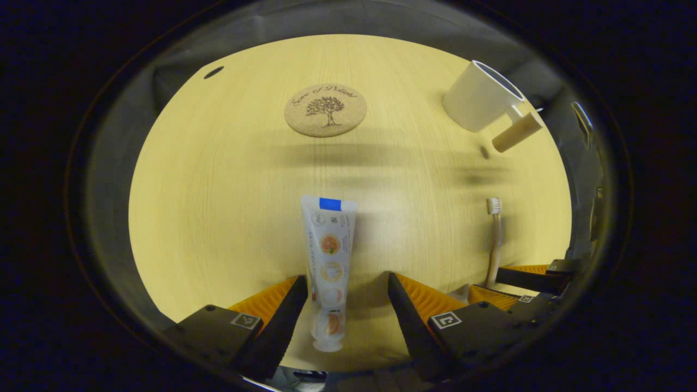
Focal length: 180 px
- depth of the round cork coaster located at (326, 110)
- 170mm.
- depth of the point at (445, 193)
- 161mm.
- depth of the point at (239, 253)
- 134mm.
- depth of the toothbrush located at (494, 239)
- 155mm.
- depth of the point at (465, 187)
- 165mm.
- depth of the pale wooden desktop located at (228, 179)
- 146mm.
